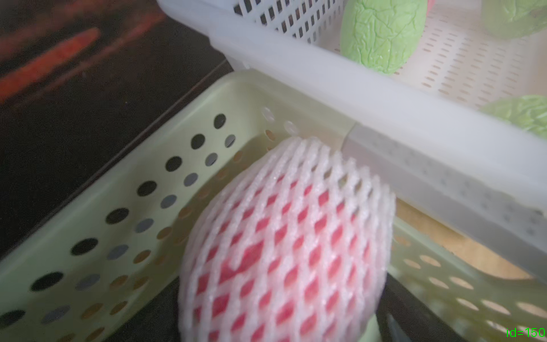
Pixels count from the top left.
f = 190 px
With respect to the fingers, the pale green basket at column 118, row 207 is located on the left.
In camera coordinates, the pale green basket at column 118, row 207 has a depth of 77 mm.
